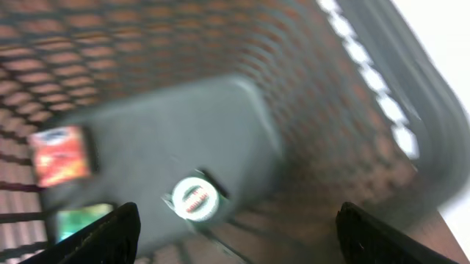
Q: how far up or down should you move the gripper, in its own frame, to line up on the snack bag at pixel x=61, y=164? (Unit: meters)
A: down by 0.097 m
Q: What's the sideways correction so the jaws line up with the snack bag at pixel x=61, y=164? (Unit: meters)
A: left by 0.223 m
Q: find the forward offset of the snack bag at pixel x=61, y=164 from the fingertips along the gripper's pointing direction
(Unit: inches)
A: 7.1 in
